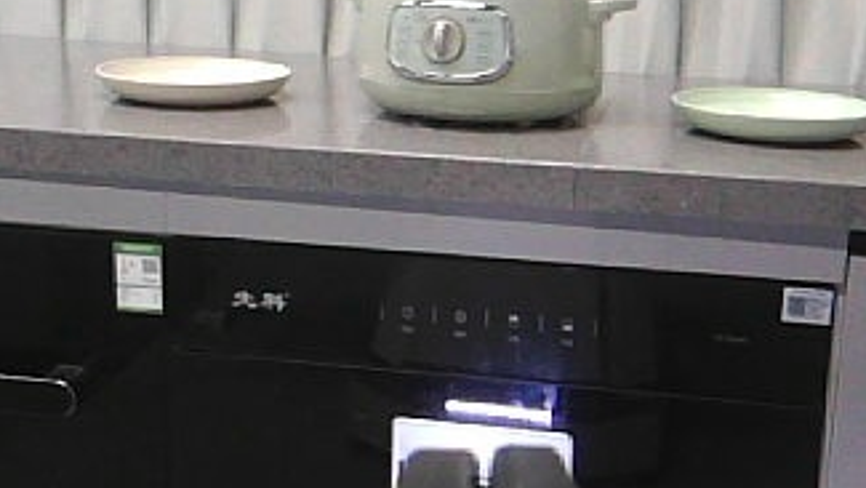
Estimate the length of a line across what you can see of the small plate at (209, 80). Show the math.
Actual span: about 17.7 cm
Opposite edges: (102, 80), (286, 80)
Span in the image = 286 - 102 = 184 px
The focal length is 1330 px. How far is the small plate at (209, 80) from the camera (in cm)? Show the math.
Depth = focal length * actual span / span in the image = 1330 * 17.7 / 184 = 127.9 cm
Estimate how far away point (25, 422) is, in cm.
124.5
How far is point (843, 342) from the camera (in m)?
1.11
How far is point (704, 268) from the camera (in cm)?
111.2
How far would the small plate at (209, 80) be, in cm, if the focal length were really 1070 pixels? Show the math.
Depth = focal length * actual span / span in the image = 1070 * 17.7 / 184 = 102.9 cm
